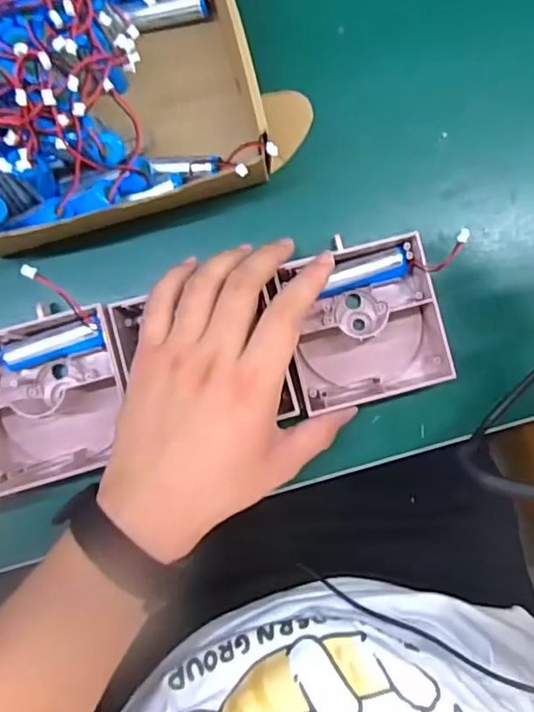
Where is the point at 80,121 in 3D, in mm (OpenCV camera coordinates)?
(-108, -141, 353)

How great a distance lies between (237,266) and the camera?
0.36m

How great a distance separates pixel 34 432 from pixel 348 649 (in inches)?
10.42

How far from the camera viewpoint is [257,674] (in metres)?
0.42

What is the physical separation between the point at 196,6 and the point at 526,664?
1.799ft

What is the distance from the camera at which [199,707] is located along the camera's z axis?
418 mm

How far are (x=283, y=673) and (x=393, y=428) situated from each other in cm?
17.7

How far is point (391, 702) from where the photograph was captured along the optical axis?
38.6 cm

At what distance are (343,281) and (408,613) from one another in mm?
262

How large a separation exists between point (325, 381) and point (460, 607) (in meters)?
0.23

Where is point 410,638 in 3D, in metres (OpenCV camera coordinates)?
(0.108, 0.202, 0.429)

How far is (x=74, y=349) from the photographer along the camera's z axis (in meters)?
0.41

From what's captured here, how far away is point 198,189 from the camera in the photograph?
37.5cm

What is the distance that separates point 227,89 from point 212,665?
412 millimetres

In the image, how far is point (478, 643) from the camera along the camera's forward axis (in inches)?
17.47

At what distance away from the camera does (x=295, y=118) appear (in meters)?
0.41

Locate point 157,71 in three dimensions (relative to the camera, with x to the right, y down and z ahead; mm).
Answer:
(-76, -207, 417)

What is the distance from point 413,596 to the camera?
478 mm
